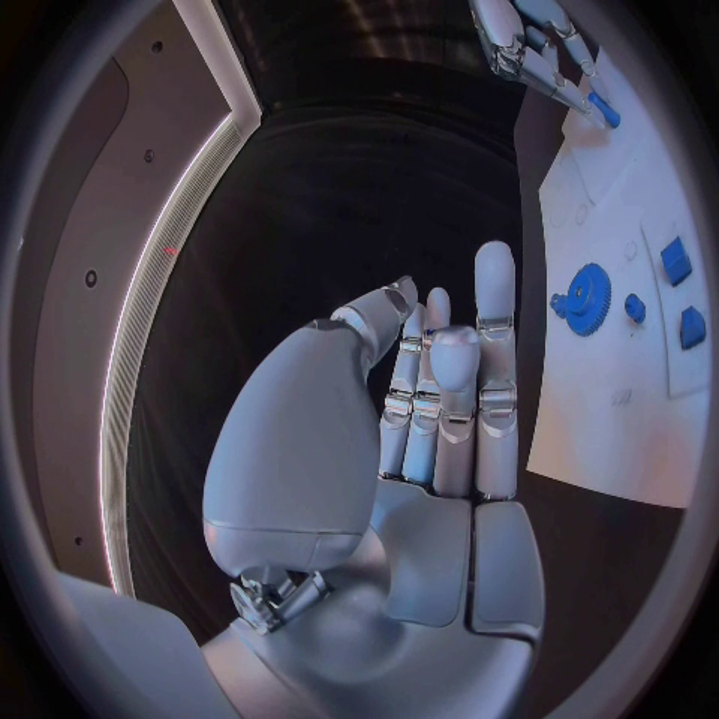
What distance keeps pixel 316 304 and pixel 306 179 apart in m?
0.526

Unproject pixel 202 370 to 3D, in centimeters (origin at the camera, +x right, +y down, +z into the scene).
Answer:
(-65.4, 3.2, 69.2)

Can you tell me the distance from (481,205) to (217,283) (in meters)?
1.089

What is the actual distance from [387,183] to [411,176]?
9.8 centimetres

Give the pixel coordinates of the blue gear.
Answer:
(587, 289)

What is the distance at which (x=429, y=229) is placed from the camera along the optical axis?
59.4 centimetres

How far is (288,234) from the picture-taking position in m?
0.705

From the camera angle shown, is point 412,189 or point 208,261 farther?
point 208,261

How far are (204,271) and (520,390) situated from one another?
1.204 m

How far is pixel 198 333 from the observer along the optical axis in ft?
2.398

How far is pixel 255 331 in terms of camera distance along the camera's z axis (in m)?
0.661

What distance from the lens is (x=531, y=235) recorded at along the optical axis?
258 millimetres

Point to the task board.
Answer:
(607,406)

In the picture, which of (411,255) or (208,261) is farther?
(208,261)

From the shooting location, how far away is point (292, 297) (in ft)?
2.130

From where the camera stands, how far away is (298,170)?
77.4cm

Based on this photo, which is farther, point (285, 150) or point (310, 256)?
point (285, 150)

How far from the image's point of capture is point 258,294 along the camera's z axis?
0.685 meters

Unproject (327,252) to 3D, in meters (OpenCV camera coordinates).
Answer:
(-0.119, -0.293, 0.650)
